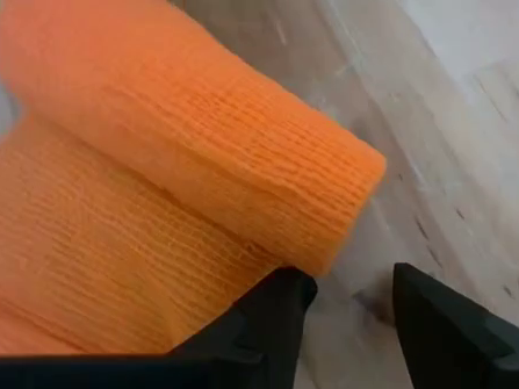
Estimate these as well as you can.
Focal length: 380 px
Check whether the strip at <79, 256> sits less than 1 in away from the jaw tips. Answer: nope
